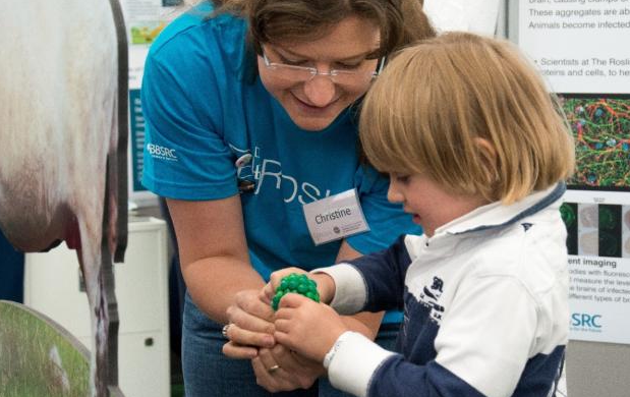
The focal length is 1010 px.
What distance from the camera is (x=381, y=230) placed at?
5.10 ft

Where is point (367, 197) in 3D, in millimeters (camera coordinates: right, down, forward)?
(82, -1, 1570)

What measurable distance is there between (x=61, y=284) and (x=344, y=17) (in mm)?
814

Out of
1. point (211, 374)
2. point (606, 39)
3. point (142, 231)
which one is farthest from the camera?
point (142, 231)

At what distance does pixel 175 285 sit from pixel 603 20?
1848mm

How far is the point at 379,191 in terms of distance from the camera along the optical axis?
5.13 ft

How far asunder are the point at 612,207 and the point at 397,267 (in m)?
1.32

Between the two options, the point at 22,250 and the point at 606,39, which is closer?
the point at 22,250

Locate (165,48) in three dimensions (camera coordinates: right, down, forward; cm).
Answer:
(-22, -22, 148)

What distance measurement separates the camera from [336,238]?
1.56 meters

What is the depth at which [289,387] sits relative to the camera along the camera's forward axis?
1336mm

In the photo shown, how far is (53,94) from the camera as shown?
908 mm

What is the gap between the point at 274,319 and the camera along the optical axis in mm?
1272

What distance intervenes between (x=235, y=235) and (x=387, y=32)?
413 millimetres

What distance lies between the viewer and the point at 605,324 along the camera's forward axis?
8.51ft

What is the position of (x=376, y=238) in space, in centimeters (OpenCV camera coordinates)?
(9, 6, 155)

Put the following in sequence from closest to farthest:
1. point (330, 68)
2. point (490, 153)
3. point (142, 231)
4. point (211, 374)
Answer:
point (490, 153)
point (330, 68)
point (211, 374)
point (142, 231)

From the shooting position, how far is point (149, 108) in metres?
1.49

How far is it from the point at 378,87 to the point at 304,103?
23cm

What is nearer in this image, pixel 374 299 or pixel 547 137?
pixel 547 137

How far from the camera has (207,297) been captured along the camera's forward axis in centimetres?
154

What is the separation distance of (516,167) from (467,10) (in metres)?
1.33

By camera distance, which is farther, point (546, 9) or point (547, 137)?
point (546, 9)
